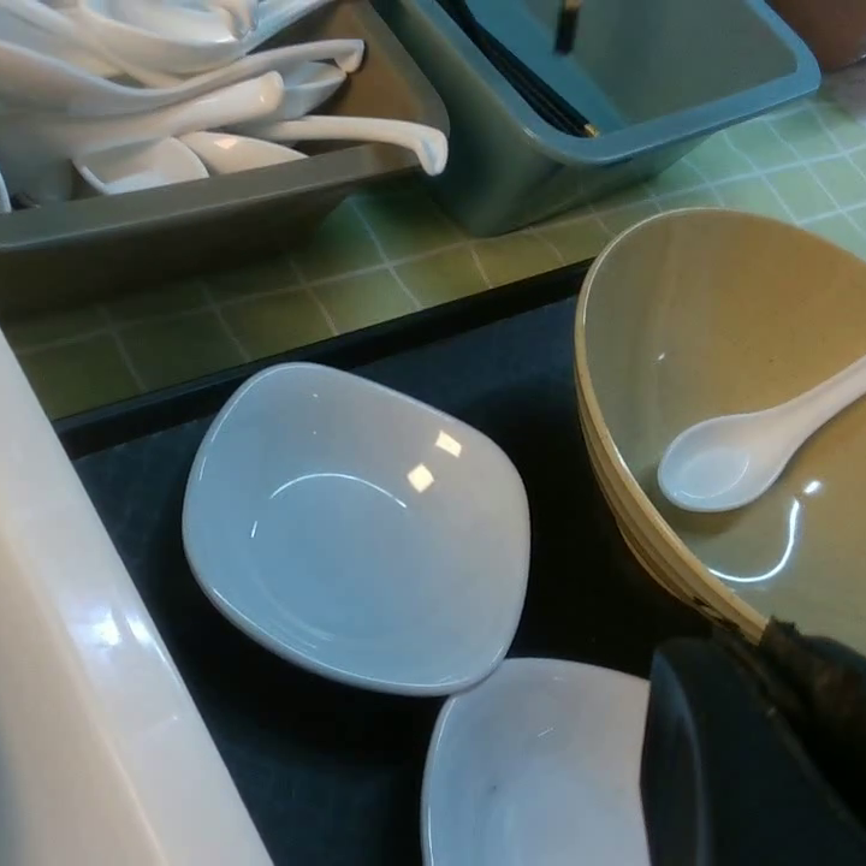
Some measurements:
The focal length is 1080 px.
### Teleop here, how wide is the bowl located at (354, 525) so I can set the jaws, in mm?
The bowl located at (354, 525): about 129 millimetres.

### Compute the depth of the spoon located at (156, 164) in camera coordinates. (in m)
About 0.431 metres.

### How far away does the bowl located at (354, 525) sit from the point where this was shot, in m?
Around 0.421 metres.

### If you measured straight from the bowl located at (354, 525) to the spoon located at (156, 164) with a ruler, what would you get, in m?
About 0.163 metres, straight-line.

